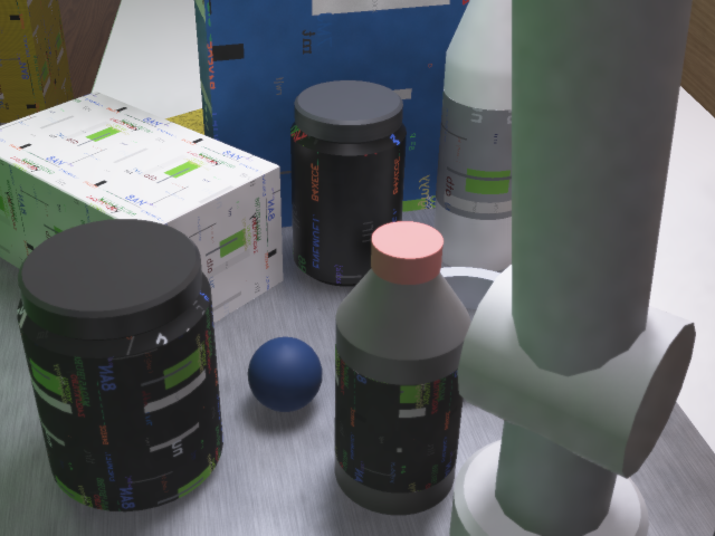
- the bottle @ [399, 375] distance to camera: 0.395 metres
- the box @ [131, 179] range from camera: 0.541 metres
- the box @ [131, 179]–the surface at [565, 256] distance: 0.316 metres
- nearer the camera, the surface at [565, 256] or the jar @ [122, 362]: the surface at [565, 256]
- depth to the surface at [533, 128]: 0.276 metres
